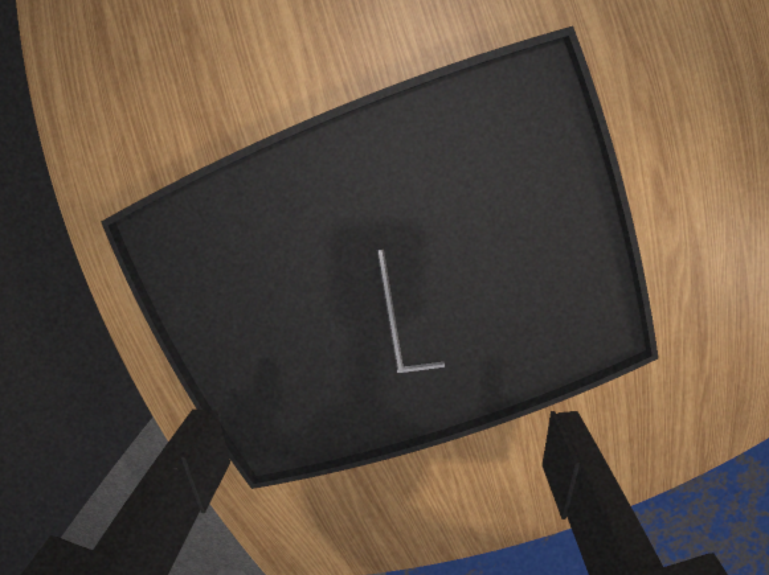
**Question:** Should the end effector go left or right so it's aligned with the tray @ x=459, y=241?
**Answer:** right

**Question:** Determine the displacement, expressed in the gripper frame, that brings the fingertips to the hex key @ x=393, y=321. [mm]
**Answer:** 1 to the right, then 0 up, then 96 forward

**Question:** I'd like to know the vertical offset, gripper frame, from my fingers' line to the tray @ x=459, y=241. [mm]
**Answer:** 40 up

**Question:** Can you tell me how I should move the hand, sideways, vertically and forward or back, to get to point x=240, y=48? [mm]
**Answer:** 72 to the left, then 134 up, then 99 forward

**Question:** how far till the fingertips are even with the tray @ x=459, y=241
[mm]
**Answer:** 98

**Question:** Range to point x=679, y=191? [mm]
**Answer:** 213

